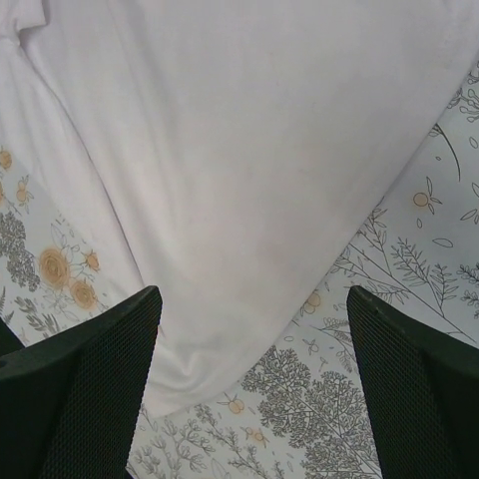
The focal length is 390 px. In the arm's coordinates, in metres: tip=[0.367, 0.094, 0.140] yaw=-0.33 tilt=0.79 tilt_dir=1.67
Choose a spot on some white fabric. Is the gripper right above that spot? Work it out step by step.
White fabric: at (246, 129)
Where the gripper would land: (329, 243)
Gap right in the picture ≈ -0.059 m
Gap up in the picture ≈ 0.078 m
Picture right, in the arm's axes = (cos(yaw), sin(yaw)) = (cos(-0.33), sin(-0.33)) = (0.946, -0.324)
Picture up, in the arm's axes = (-sin(yaw), cos(yaw)) = (0.324, 0.946)
Move = gap right × picture right + gap up × picture up = -0.059 × (0.946, -0.324) + 0.078 × (0.324, 0.946) = (-0.031, 0.093) m
New position = tip + move = (0.367, 0.094) + (-0.031, 0.093) = (0.336, 0.187) m
Length of the move = √((-0.031)² + 0.093²) = 0.098 m
Lined up (within 0.02 m)? 0.098 ≥ 0.02, so no
